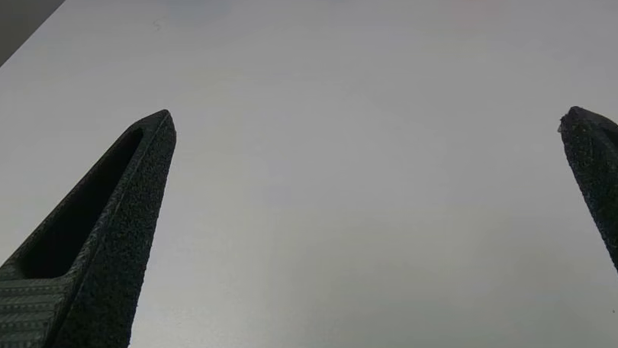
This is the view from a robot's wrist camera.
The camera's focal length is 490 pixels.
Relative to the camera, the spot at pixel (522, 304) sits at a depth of 8.9 in.
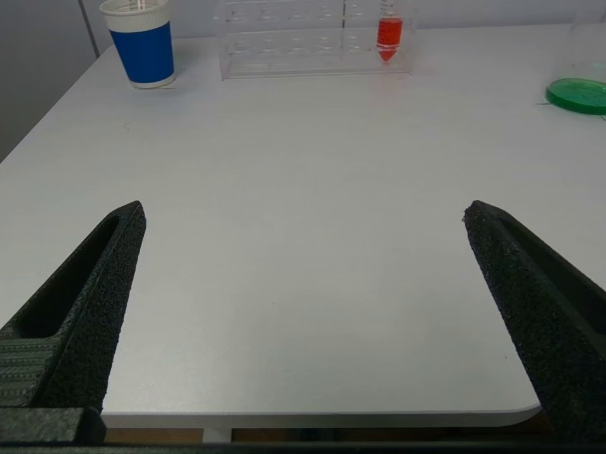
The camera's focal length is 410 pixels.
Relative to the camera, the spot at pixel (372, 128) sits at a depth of 16.4 in.
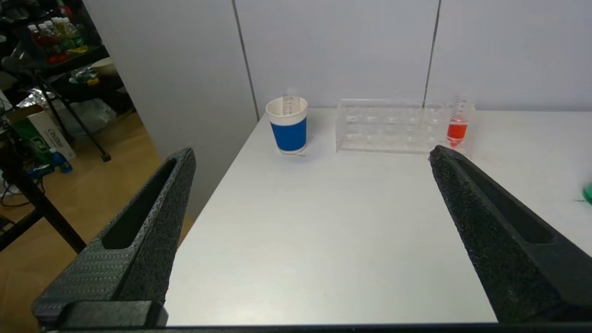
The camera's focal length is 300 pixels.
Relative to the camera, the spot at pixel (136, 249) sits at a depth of 2.9 in.
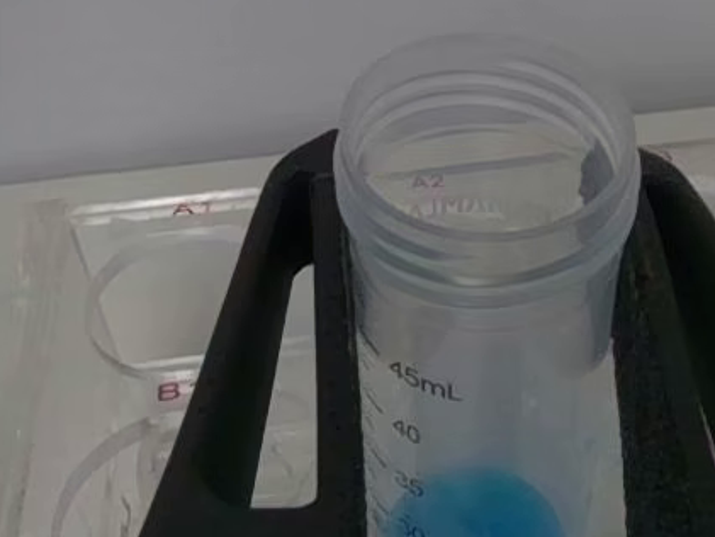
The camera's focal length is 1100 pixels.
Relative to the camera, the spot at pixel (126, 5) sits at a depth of 10.7 in.
